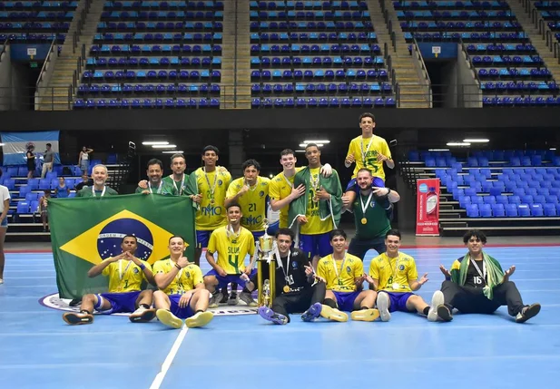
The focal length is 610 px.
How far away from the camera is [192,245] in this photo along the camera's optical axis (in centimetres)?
787

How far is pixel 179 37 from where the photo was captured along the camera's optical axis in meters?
29.1

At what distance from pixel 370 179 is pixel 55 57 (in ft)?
76.3

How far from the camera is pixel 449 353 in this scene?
5.21 metres

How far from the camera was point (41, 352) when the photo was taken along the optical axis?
533 centimetres

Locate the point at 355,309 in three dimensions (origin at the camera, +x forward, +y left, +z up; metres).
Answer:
(7.00, -0.87, -1.33)

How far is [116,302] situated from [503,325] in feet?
14.1

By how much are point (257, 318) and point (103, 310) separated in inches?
71.2

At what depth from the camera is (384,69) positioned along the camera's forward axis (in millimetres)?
26547

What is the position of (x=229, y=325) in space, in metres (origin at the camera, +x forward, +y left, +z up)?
(6.41, 0.54, -1.39)

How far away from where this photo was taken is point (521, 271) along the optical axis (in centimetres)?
1077

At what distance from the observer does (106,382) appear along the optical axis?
4.41 meters

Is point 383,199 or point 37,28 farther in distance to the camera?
point 37,28

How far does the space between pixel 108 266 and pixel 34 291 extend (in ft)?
7.86

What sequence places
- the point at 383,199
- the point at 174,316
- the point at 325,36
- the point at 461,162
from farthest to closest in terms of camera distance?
the point at 325,36
the point at 461,162
the point at 383,199
the point at 174,316

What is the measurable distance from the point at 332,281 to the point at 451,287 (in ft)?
4.45

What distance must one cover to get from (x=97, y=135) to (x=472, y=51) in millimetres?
17320

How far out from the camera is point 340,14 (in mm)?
30922

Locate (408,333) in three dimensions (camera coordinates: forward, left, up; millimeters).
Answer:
(5977, -1267, -1365)

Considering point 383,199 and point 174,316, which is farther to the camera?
point 383,199

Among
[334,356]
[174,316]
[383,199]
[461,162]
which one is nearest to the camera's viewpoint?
[334,356]

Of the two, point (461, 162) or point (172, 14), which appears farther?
point (172, 14)

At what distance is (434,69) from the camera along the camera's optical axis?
103 ft
